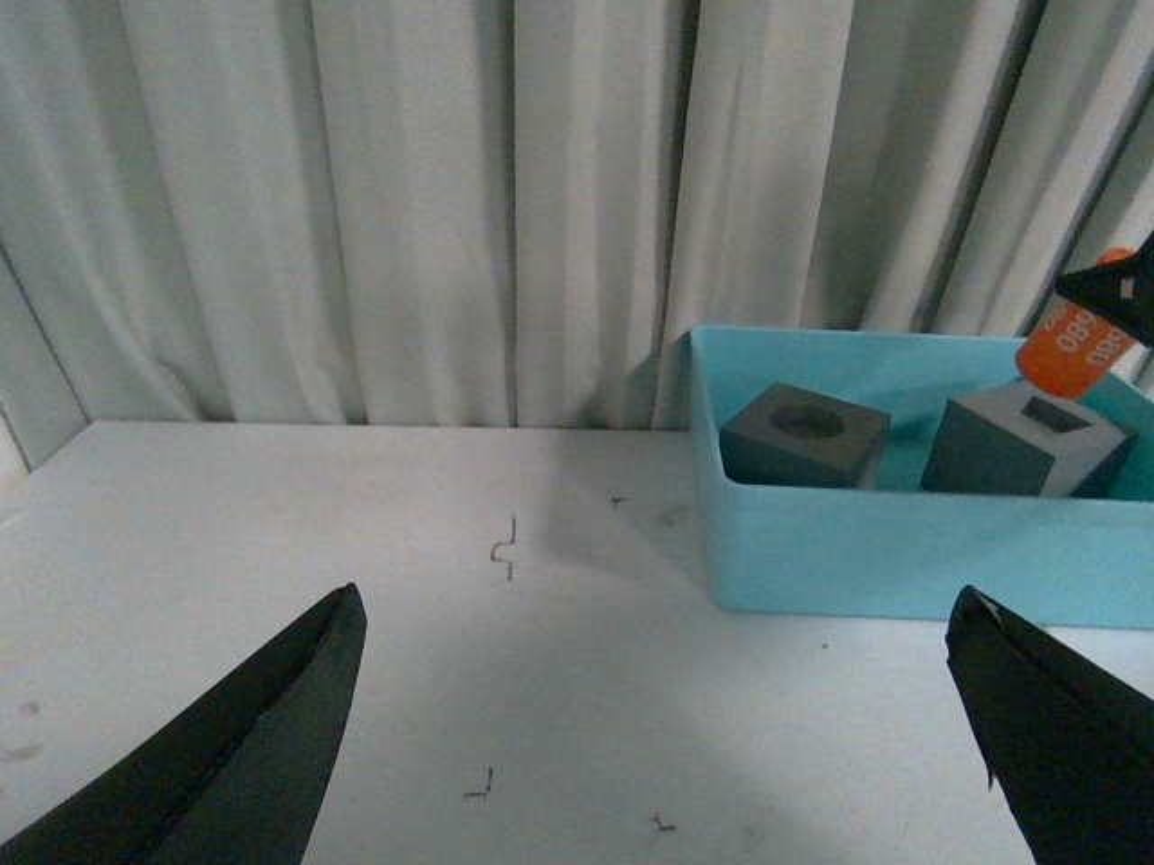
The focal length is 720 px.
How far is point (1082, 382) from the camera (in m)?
0.413
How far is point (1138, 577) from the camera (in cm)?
42.6
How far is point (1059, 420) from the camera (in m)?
0.519
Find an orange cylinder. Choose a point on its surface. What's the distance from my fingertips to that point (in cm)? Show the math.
Where the fingertips would meet: at (639, 594), depth ≈ 10.2 cm
Orange cylinder: at (1079, 339), depth ≈ 40.2 cm
Forward = object depth - fingertip depth = 40.2 - 10.2 = 30.0 cm
Right of the fingertips ≈ 27.4 cm
Down from the fingertips ≈ -8.0 cm
Straight-line distance = √(forward² + right² + down²) = √(30.0² + 27.4² + (-8.0)²) = 41.4 cm
